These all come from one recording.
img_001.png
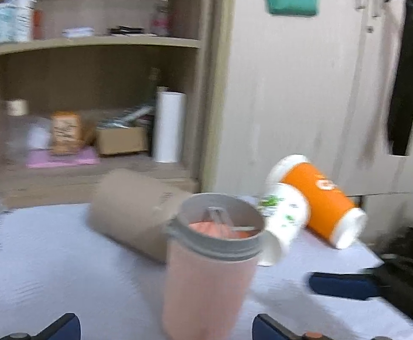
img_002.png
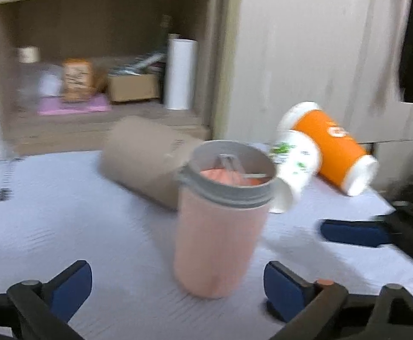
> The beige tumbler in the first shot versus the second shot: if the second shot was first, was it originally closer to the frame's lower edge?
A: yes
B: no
B
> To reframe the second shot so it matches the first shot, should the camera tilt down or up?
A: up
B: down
A
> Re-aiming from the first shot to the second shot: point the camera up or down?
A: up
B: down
B
